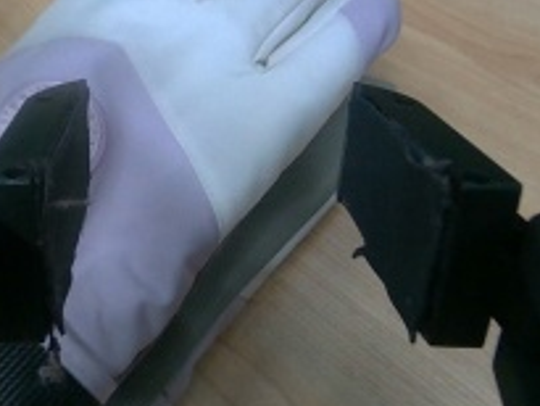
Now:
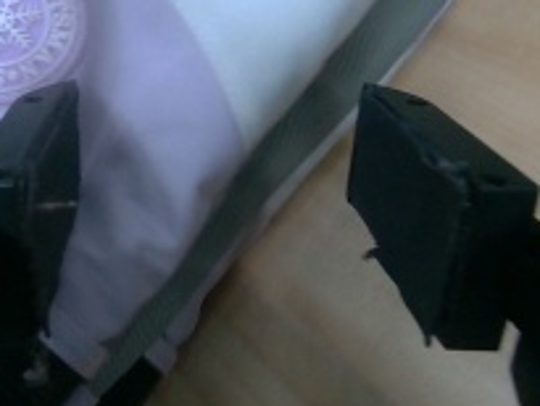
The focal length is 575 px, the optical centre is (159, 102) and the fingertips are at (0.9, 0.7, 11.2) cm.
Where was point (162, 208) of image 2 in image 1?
[158, 275]
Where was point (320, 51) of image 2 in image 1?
[275, 167]
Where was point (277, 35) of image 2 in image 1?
[244, 153]
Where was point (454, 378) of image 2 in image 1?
out of view
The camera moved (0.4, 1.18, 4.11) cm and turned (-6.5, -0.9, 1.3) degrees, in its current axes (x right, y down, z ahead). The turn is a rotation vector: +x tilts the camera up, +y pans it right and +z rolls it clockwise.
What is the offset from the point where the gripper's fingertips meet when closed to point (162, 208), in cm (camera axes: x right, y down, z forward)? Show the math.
Match in image 1: (158, 275)
Lens distortion: small
With the camera's turn undone = (158, 275) rotated by (6.5, 0.9, -1.3) degrees = (170, 206)
Shift in x = 170 - 162 = 8 px, too small to triangulate
Estimated depth ≈ 9.0 cm
Right of the camera = (x - centre x) · depth / focal length = (162 - 159) · 9.0 / 575 = 0.0 cm
Down from the camera = (y - centre y) · depth / focal length = (208 - 102) · 9.0 / 575 = 1.7 cm
Offset = (right, down, depth) - fingertips = (0.0, 1.7, 9.0) - (0.9, 0.7, 11.2) = (-0.9, 1.0, -2.2) cm
Would the fingertips close on that exact spot? yes
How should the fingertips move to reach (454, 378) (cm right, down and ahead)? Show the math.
Match in image 1: out of view, so can't triangulate
Estimated depth ≈ 13.0 cm
Right of the camera = (x - centre x) · depth / focal length = (454 - 159) · 13.0 / 575 = 6.7 cm
Down from the camera = (y - centre y) · depth / focal length = (378 - 102) · 13.0 / 575 = 6.2 cm
Offset = (right, down, depth) - fingertips = (6.7, 6.2, 13.0) - (0.9, 0.7, 11.2) = (5.8, 5.5, 1.8) cm
Would the fingertips close on that exact spot? no
